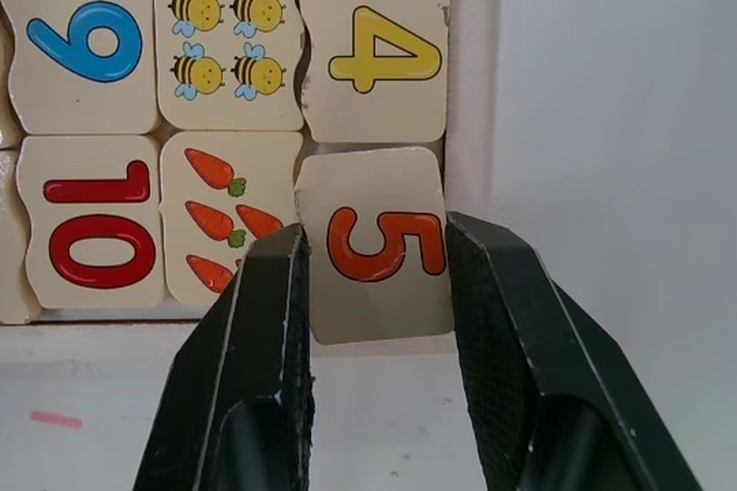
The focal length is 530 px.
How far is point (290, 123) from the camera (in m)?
0.10
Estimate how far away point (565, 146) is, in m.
0.11
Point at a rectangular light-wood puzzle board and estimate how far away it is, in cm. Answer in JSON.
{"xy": [202, 34], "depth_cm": 9.8}
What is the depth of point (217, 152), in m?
0.10
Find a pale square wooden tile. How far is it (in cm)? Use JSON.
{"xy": [86, 187], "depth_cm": 10.4}
